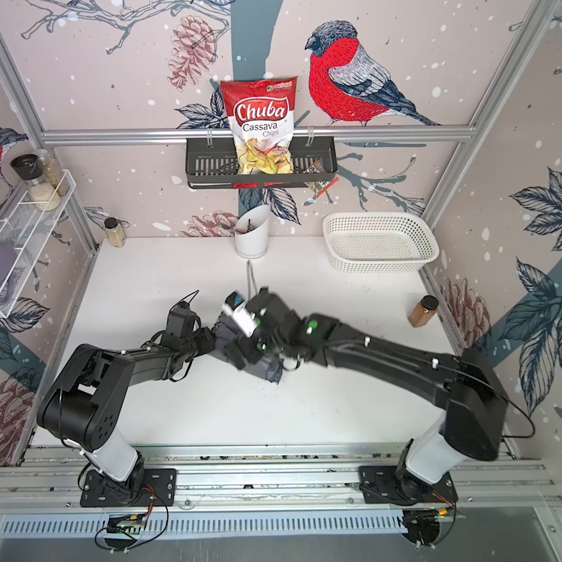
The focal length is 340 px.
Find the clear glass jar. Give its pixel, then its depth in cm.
(53, 173), 86.7 cm
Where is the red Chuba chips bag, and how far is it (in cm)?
(261, 114), 82.1 cm
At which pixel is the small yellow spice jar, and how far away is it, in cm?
(115, 231), 118.2 cm
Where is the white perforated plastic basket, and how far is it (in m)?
(358, 242), 1.231 m
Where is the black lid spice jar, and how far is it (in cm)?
(30, 167), 79.1 cm
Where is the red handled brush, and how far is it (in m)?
(312, 201), 1.178 m
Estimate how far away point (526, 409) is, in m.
0.813
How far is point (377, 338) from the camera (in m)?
0.530
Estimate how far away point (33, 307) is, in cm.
95.1
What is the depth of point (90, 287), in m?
1.139
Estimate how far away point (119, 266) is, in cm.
122.7
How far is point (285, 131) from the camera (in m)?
0.860
